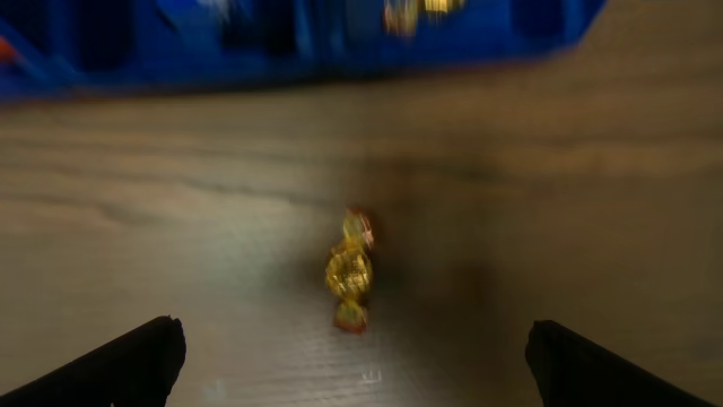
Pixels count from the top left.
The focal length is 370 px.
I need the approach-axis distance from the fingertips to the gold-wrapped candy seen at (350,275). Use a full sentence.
Along where the gripper points, the separation between its tips and the gold-wrapped candy seen at (350,275) is 5.6 centimeters.
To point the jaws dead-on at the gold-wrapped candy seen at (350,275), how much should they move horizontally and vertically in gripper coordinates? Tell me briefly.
Move the gripper 0.5 centimeters left and 3.0 centimeters down.
